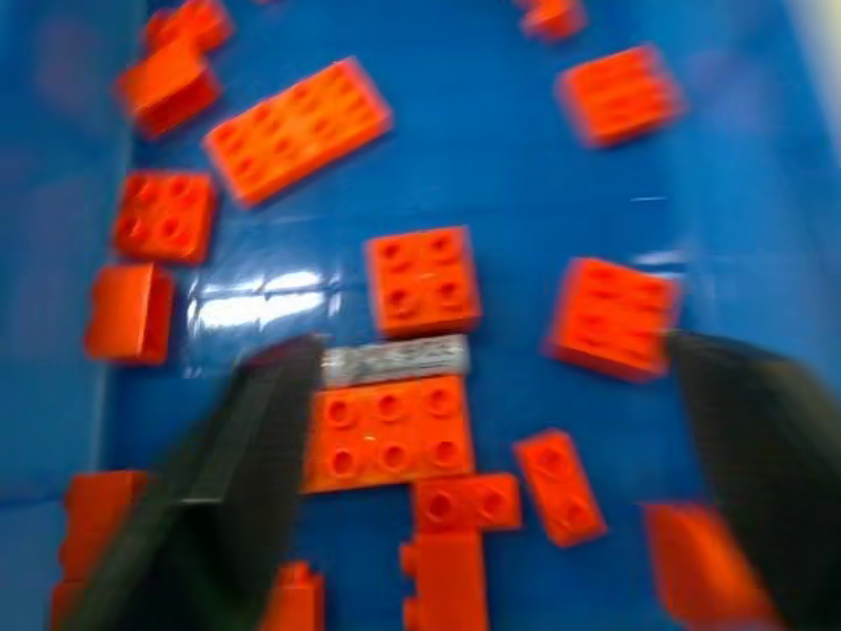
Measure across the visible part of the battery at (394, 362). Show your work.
Physical span ~ 1.2 cm
Endpoints: (392, 342), (396, 379)
Span in pixels = sqrt((396 - 392)**2 + (379 - 342)**2) = 37 px
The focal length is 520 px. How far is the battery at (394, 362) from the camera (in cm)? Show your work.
Depth = focal length * physical span / span in pixels = 520 * 1.2 / 37 = 16.9 cm
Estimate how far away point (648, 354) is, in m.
0.156
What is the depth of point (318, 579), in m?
0.148
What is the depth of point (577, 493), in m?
0.152
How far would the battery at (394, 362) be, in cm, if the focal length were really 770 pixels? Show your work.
Depth = focal length * physical span / span in pixels = 770 * 1.2 / 37 = 25.0 cm
